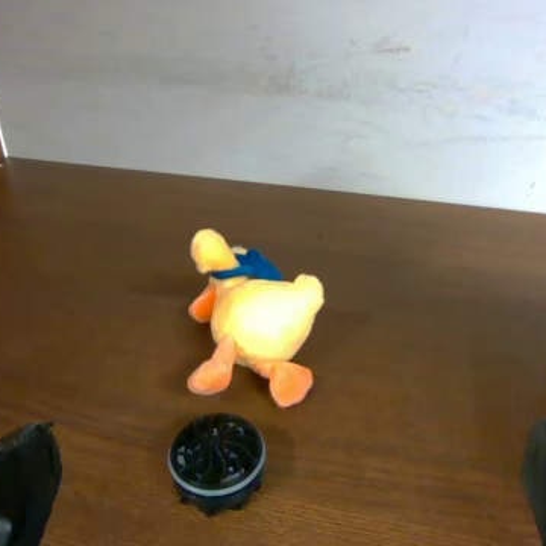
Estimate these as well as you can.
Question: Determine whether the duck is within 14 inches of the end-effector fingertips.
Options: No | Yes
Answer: Yes

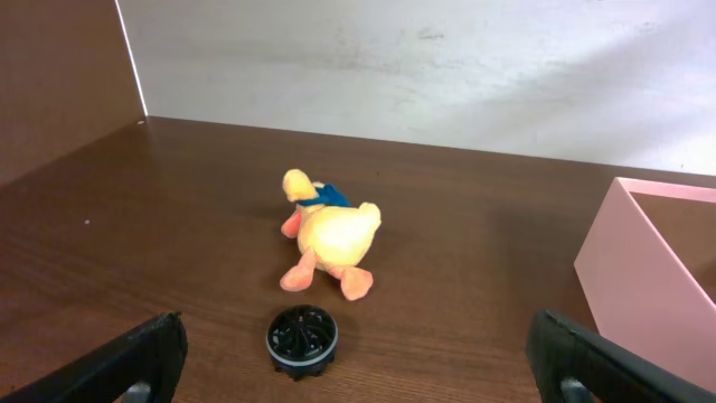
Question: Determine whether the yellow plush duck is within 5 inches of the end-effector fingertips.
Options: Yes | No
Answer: No

